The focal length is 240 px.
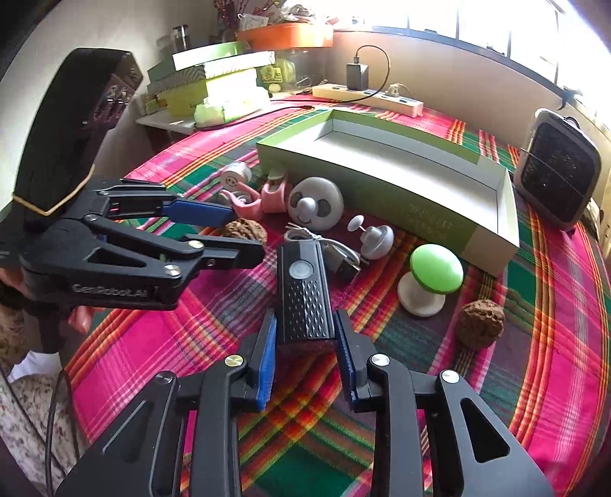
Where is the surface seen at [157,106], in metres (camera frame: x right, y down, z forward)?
(-0.615, -0.628, 0.696)

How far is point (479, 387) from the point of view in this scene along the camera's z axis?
0.092 metres

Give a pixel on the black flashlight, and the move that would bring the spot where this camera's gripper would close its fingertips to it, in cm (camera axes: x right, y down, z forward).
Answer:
[304,294], offset (-0.1, -1.7, -1.4)

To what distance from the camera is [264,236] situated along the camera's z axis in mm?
158

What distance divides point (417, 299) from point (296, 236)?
0.090 m

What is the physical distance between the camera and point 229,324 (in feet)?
0.433

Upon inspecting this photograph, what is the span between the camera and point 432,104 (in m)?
0.456

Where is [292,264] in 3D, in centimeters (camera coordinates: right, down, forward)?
(-0.6, 0.4, 12.8)

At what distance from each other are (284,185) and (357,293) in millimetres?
101

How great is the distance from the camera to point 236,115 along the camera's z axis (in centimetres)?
36.4

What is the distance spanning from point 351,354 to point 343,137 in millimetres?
285

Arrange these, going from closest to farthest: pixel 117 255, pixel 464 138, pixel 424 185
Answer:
pixel 117 255, pixel 424 185, pixel 464 138

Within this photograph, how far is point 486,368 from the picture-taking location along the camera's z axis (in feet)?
0.321

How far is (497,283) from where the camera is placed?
133 millimetres

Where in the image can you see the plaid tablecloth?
(535, 344)

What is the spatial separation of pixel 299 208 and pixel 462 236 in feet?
0.397

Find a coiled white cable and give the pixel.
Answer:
[328, 245]

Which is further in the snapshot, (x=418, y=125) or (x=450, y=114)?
(x=450, y=114)

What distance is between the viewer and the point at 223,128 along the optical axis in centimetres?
35.7

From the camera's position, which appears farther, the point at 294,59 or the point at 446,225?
the point at 294,59
